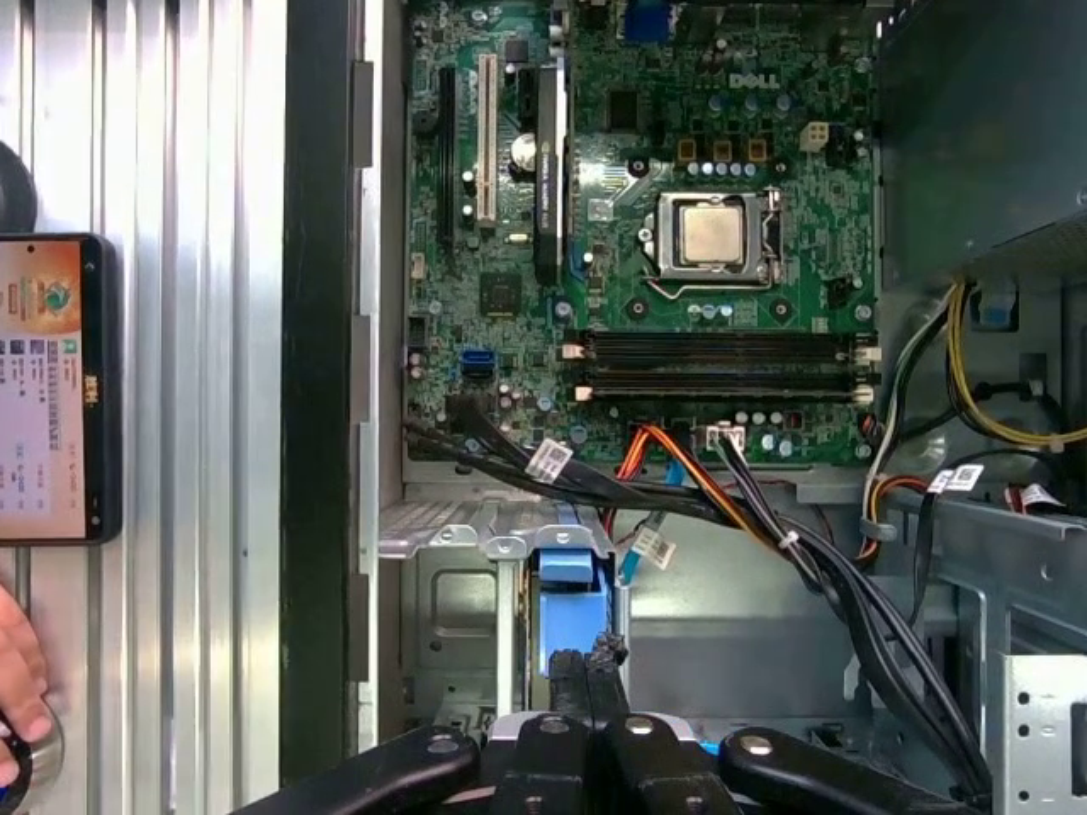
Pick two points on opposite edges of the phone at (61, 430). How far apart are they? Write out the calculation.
Real span ≈ 16.5 cm
Opposite edges: (61, 233), (61, 544)
Span in pixels = 544 − 233 = 311 px
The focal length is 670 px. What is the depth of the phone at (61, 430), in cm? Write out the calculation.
Depth = focal length × real span ÷ span in pixels = 670 × 16.5 ÷ 311 = 35.5 cm
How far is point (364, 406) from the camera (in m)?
0.197
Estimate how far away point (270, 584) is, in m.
0.365
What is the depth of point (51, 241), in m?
0.352
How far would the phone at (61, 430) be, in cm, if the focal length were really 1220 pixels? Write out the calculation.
Depth = focal length × real span ÷ span in pixels = 1220 × 16.5 ÷ 311 = 64.7 cm
